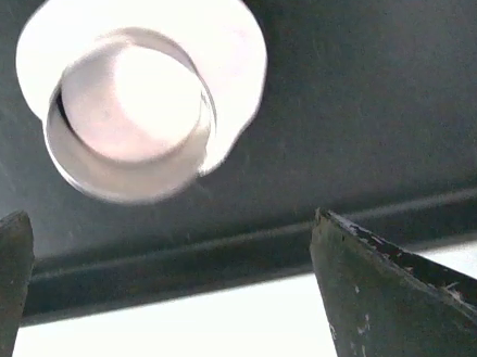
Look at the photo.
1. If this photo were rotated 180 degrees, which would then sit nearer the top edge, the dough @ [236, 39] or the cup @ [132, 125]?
the cup
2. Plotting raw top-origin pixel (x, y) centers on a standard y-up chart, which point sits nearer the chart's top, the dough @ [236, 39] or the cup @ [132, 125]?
the cup
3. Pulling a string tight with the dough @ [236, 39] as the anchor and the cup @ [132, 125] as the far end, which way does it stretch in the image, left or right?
left
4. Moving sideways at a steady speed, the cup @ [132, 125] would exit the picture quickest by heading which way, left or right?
left
